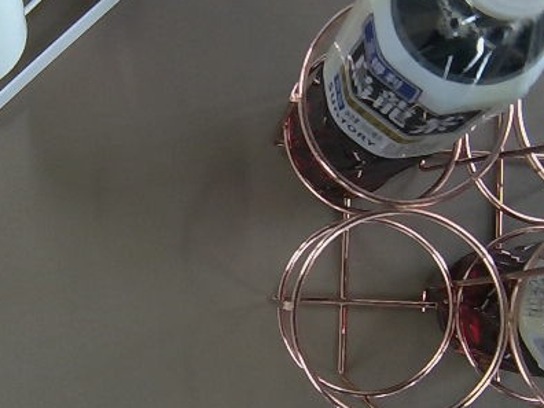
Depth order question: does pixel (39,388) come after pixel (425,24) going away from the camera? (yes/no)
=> Yes.
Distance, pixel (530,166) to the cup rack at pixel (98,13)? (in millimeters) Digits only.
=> 259
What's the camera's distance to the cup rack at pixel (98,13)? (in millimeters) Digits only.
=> 357
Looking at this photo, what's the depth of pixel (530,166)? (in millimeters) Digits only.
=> 375
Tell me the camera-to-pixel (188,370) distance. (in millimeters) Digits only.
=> 349
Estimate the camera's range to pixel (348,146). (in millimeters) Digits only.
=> 267
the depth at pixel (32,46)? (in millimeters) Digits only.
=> 353
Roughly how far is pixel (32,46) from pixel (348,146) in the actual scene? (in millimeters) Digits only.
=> 196
